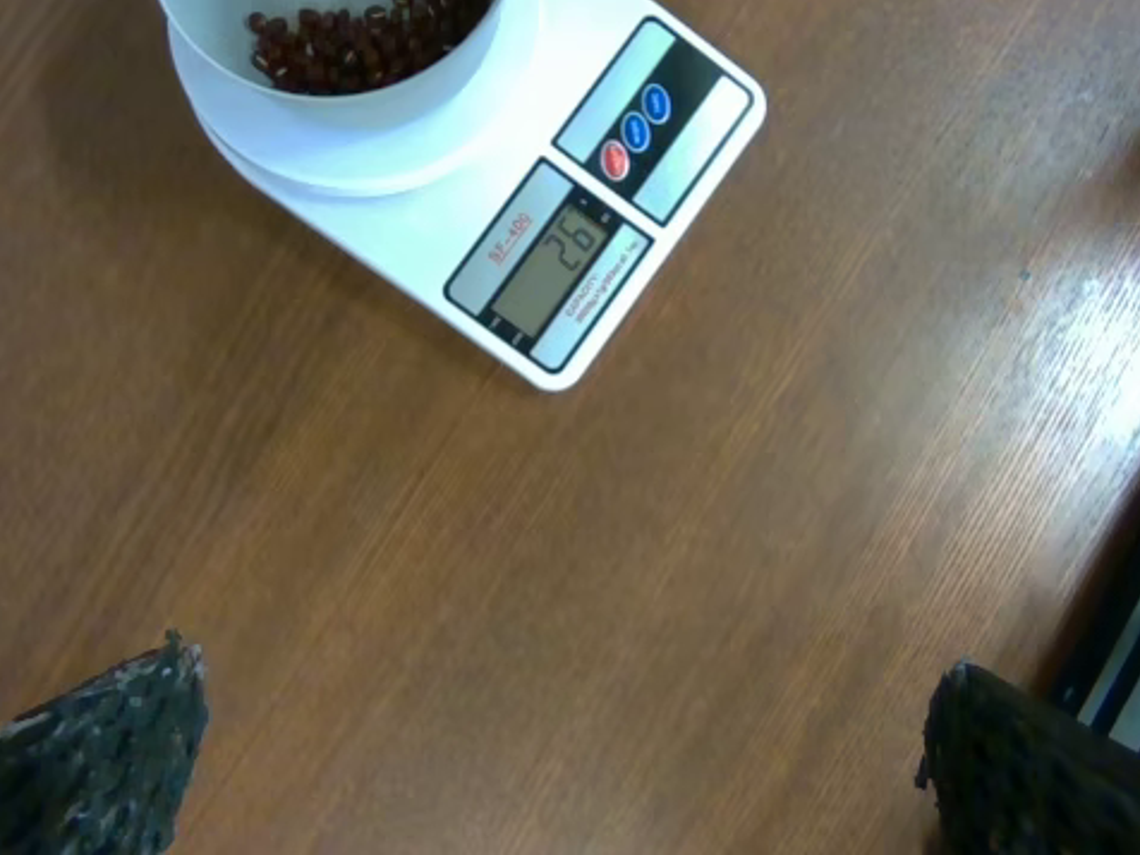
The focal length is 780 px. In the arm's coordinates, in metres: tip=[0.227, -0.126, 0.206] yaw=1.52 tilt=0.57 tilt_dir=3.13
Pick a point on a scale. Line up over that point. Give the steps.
Scale: at (602, 221)
Spot straight below the gripper: (587, 573)
Error right in the image: about 0.005 m
Error up in the image: about 0.138 m
Image right, in the arm's axes = (cos(yaw), sin(yaw)) = (cos(1.52), sin(1.52)) = (0.051, 0.999)
Image up, in the arm's axes = (-sin(yaw), cos(yaw)) = (-0.999, 0.051)
Move = error right * image right + error up * image up = 0.005 * (0.051, 0.999) + 0.138 * (-0.999, 0.051) = (-0.138, 0.012) m
Target = tip + move = (0.227, -0.126) + (-0.138, 0.012) = (0.089, -0.114) m
Length of the move = sqrt((-0.138)^2 + 0.012^2) = 0.139 m
Lined up already (within 0.02 m)? 0.139 >= 0.02, so no
